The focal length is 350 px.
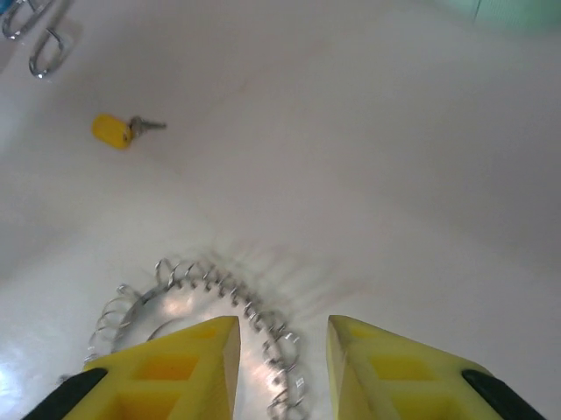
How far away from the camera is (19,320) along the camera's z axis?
30.3cm

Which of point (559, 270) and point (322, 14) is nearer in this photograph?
point (559, 270)

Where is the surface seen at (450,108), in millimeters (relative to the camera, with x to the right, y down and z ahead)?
(102, -60, 203)

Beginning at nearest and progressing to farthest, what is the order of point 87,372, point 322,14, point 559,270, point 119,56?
point 87,372, point 559,270, point 322,14, point 119,56

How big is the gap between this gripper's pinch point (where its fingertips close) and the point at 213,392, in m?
0.033

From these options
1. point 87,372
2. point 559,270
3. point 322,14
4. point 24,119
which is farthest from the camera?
point 24,119

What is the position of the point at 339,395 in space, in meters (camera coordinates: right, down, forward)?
(0.014, 0.042, 0.076)

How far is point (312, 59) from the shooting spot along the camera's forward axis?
0.236m

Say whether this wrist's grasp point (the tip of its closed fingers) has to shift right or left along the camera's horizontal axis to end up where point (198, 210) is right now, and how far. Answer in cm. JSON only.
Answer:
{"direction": "left", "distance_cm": 6.0}

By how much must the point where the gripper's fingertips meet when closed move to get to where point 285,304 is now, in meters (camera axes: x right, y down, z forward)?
(0.003, 0.028, 0.129)

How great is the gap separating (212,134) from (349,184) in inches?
4.31

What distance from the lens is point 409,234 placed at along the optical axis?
202mm

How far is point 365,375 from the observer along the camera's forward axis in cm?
6.2

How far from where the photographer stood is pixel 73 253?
29.1cm

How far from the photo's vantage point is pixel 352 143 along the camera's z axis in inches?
8.68

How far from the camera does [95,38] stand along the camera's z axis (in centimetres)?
31.2

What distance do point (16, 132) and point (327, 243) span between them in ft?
1.068

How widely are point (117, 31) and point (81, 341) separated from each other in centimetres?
26.9

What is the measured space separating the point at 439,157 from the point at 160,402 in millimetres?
194

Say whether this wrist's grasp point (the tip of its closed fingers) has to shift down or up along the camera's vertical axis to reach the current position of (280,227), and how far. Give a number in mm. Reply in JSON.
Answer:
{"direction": "up", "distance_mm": 22}

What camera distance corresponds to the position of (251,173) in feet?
0.796

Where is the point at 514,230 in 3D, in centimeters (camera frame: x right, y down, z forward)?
(12.8, 1.1, 18.5)

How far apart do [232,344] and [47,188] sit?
306 millimetres

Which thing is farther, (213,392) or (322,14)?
(322,14)

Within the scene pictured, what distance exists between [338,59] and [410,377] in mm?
209

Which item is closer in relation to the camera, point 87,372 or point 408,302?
point 87,372

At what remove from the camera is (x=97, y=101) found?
11.89 inches
